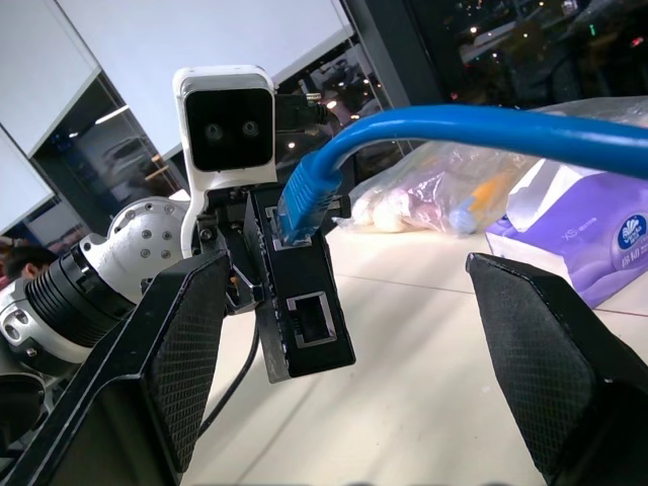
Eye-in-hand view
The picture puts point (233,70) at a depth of 16.9 cm.
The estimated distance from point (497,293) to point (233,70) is 13.9 cm.
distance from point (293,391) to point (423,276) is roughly 18.6 cm
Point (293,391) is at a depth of 38.1 cm.
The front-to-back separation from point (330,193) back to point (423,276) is 35.3 cm.
